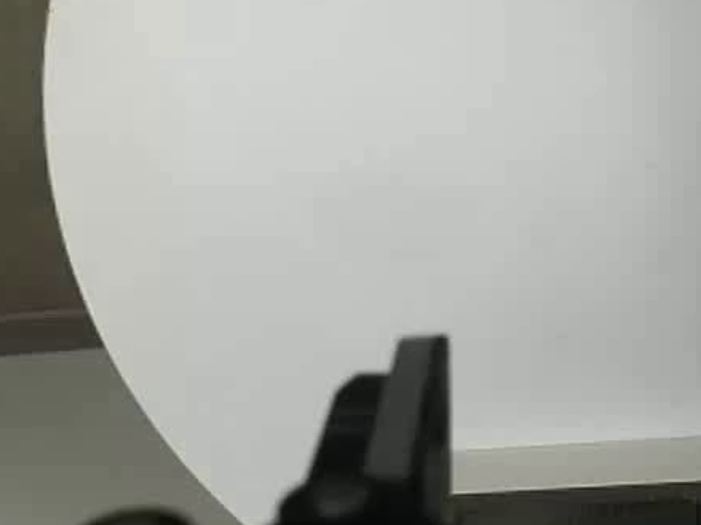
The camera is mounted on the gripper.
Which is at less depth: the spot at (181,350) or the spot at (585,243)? spot at (585,243)
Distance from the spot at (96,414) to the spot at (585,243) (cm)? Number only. 102.1
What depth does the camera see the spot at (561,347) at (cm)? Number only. 78.4
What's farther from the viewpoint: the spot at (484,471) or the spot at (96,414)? spot at (96,414)
